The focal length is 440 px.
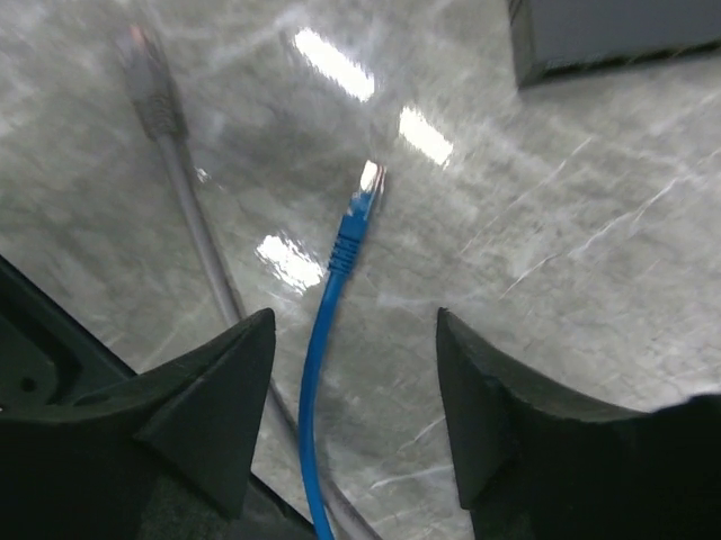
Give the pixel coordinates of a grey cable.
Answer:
(169,146)

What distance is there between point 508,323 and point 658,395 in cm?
6.2

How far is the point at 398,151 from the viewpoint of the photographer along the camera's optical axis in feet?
0.554

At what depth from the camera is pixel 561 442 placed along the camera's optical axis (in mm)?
49

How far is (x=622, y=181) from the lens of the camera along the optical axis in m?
0.162

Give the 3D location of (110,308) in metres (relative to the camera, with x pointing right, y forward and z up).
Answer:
(-0.109, 0.185, -0.017)

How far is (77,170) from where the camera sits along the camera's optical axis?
182mm

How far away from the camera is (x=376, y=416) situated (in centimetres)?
17.7

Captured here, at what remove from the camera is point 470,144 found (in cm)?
16.6

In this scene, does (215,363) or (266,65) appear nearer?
(215,363)

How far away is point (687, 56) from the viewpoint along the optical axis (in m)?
0.157

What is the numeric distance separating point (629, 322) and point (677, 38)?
0.314ft

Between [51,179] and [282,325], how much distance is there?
4.53 inches

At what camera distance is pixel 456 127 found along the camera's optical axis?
0.166 meters

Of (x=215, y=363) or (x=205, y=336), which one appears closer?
(x=215, y=363)

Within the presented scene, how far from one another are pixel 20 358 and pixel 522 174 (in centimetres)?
21.4

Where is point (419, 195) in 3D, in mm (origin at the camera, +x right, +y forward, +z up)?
(19, 169, 28)
